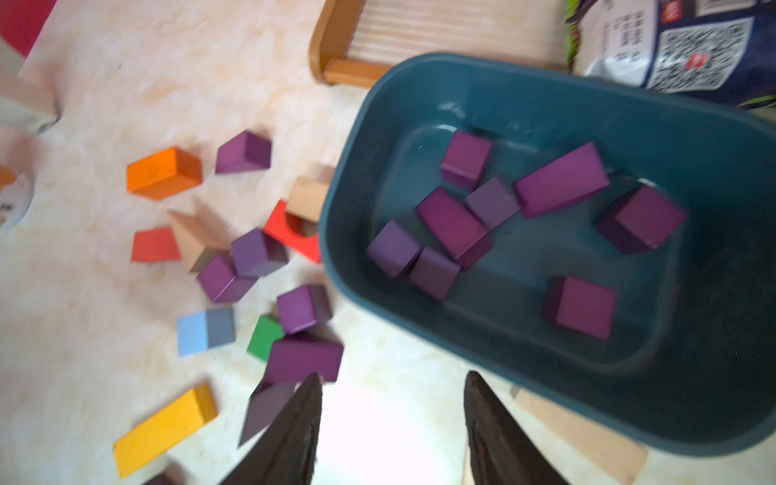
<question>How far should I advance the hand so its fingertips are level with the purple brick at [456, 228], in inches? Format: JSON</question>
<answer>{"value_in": 4.7}</answer>
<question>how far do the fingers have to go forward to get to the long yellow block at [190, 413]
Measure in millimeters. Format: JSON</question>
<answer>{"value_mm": 76}</answer>
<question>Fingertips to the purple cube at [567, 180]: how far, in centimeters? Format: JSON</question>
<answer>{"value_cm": 16.9}</answer>
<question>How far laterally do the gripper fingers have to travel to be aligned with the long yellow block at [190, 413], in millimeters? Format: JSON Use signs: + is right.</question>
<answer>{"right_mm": -168}</answer>
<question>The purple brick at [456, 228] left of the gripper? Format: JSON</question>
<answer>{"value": false}</answer>
